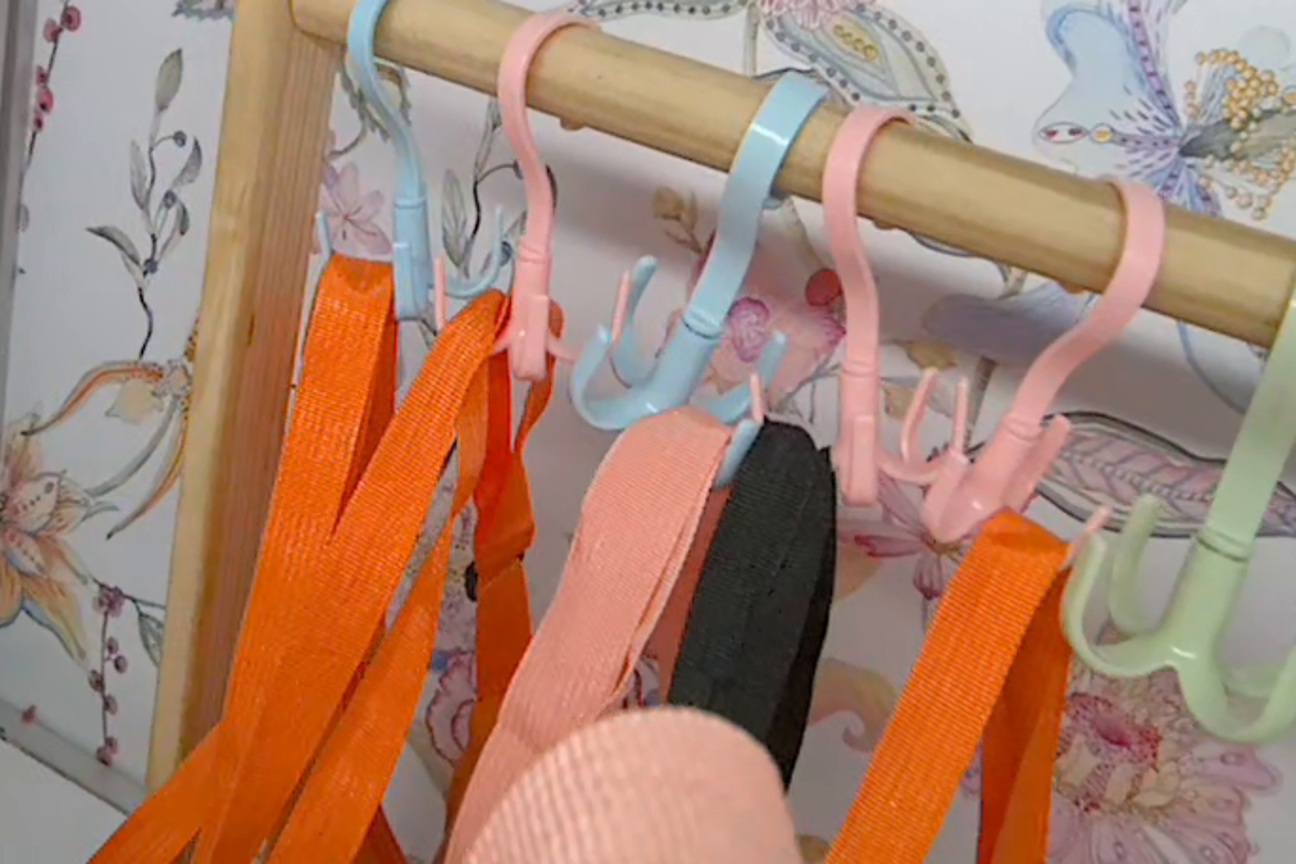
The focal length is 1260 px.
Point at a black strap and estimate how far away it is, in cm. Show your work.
Location: (766, 568)
Endpoints: (696, 579), (829, 615)
Size in pixels = √((829 - 696)² + (615 - 579)²) = 138 px
Real size ≈ 4.4 cm
Distance from the camera = focal length × real size / size in pixels = 1260 × 4.4 / 138 = 40.2 cm
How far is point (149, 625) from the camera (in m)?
0.865
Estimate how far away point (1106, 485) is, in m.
0.609
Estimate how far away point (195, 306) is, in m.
0.798
